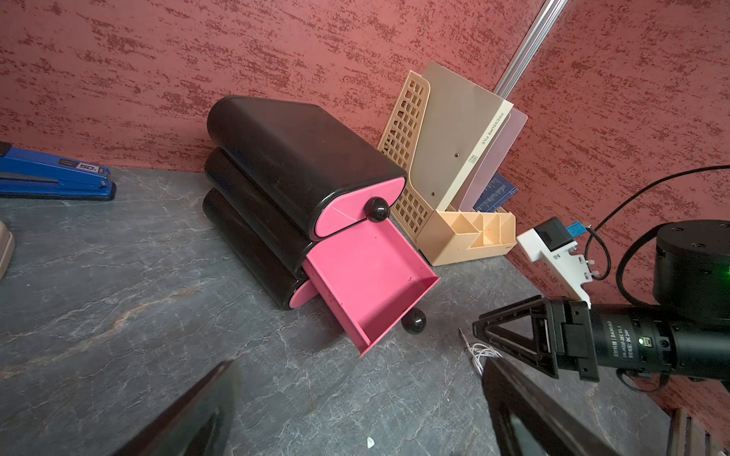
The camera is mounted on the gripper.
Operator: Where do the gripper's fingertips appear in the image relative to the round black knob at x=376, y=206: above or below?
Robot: below
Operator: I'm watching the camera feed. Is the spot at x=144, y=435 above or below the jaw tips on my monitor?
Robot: below
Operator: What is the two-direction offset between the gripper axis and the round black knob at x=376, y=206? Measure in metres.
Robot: 0.017 metres right and 0.030 metres down
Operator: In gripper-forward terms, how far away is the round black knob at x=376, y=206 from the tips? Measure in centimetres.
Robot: ~21.9 centimetres
